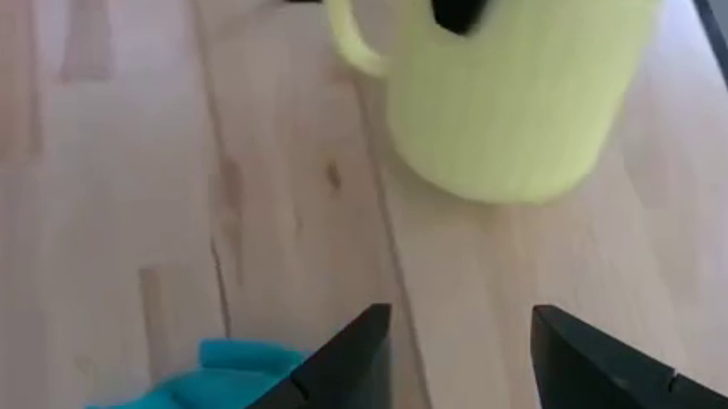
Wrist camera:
[request] Tell me: pixel (140, 230) or pixel (636, 121), which is nearer the camera?
[reply] pixel (636, 121)
[request] depth from camera for pixel (96, 224)
Give it in centimeters. A rough figure will do.
[reply] The depth is 35 cm.
[request] Distance of pixel (394, 174) from camera < 40 cm?
[reply] Yep.
